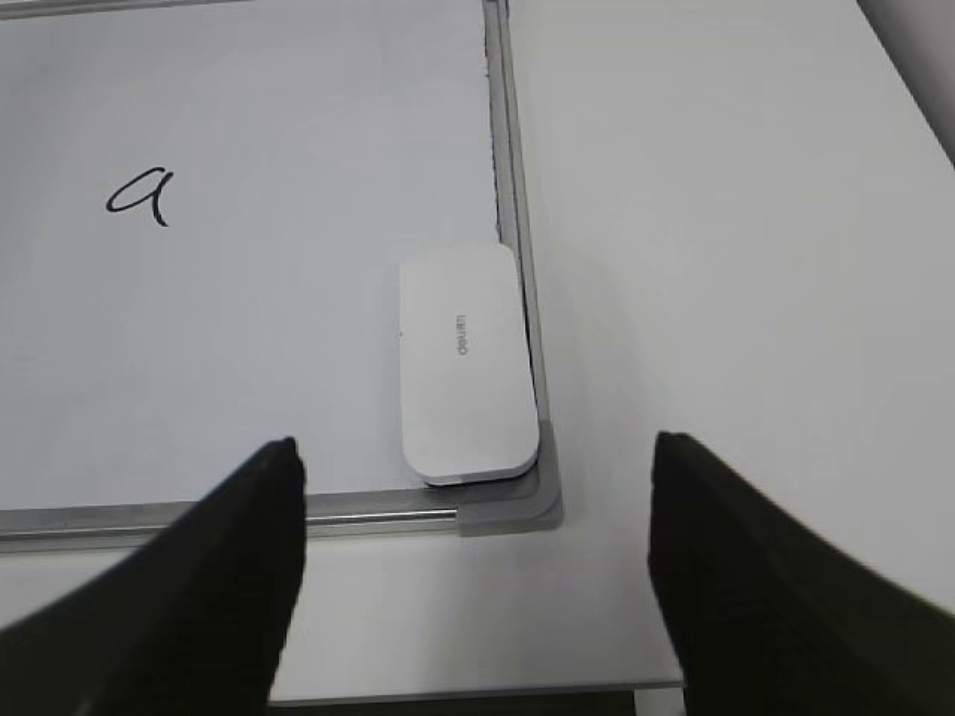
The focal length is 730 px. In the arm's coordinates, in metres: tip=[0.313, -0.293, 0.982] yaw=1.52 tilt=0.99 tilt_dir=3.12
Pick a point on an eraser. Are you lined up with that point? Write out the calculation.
Eraser: pixel (464, 366)
Going straight down, the gripper lands at: (483, 668)
Offset right in the picture ~ -0.008 m
Offset up in the picture ~ 0.136 m
Picture right, in the arm's axes = (cos(yaw), sin(yaw)) = (cos(1.52), sin(1.52)) = (0.051, 0.999)
Picture up, in the arm's axes = (-sin(yaw), cos(yaw)) = (-0.999, 0.051)
Move = offset right * picture right + offset up * picture up = -0.008 * (0.051, 0.999) + 0.136 * (-0.999, 0.051) = (-0.136, -0.001) m
Target = tip + move = (0.313, -0.293) + (-0.136, -0.001) = (0.177, -0.294) m
Distance to move = sqrt((-0.136)**2 + (-0.001)**2) = 0.136 m
Lined up (within 0.02 m)? 0.136 >= 0.02, so no
